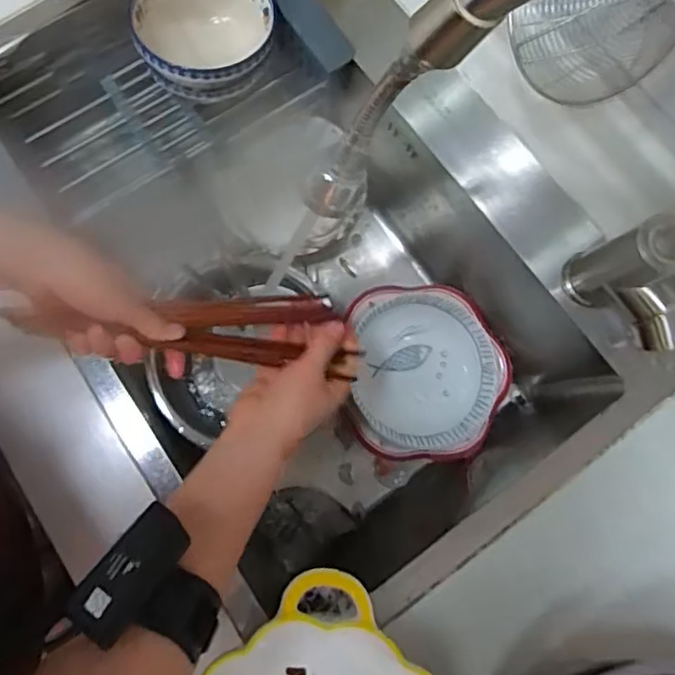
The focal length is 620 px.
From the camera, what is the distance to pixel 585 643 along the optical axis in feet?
1.692

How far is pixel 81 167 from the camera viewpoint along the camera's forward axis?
629 mm

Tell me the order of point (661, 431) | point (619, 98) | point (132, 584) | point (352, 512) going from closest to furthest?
1. point (132, 584)
2. point (619, 98)
3. point (661, 431)
4. point (352, 512)

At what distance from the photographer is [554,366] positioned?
0.707 metres

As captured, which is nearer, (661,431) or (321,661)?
(321,661)

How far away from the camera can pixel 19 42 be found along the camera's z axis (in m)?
0.514

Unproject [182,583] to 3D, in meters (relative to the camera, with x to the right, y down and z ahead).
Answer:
(-0.091, 0.137, 0.361)

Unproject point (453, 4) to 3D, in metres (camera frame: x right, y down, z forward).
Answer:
(0.047, -0.141, 0.250)

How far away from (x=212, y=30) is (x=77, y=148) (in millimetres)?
196

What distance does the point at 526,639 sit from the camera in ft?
1.713

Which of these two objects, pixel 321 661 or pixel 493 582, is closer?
pixel 321 661

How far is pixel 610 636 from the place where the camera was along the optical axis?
1.697ft

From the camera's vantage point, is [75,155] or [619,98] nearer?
[619,98]

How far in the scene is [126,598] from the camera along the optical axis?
332 mm

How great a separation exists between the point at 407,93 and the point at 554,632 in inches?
19.11

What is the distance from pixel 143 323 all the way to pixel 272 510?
1.024 ft

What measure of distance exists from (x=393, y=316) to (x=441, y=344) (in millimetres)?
61

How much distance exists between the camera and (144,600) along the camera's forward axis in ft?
1.127

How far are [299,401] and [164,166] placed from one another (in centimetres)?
34.2

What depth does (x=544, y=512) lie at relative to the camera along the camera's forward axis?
588 mm

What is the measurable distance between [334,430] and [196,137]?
365 millimetres

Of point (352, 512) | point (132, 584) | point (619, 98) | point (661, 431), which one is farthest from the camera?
point (352, 512)

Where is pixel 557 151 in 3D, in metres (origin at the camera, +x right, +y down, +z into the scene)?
(0.204, -0.182, 0.599)
